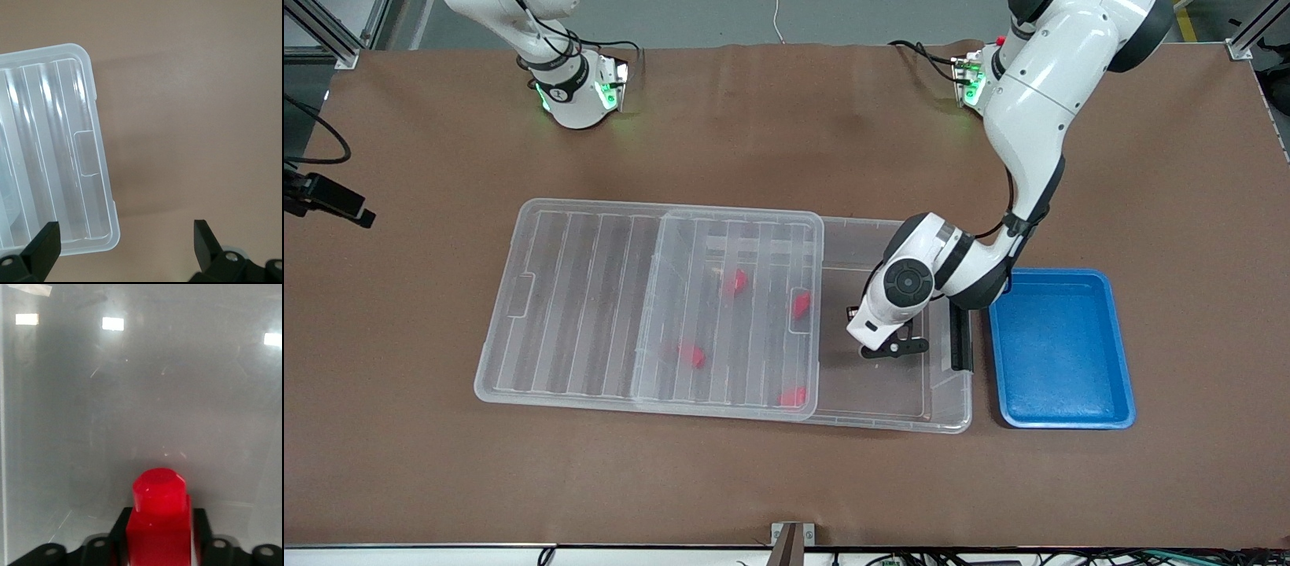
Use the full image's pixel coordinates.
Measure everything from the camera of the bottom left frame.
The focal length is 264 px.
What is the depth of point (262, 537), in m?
0.158
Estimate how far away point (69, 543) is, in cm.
16.7
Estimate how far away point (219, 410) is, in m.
0.137
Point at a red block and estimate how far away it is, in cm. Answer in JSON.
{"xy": [159, 539], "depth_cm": 12.5}
